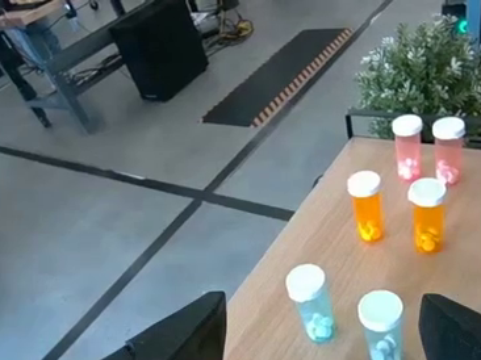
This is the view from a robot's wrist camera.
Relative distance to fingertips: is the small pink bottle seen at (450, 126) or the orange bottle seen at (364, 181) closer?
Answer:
the orange bottle
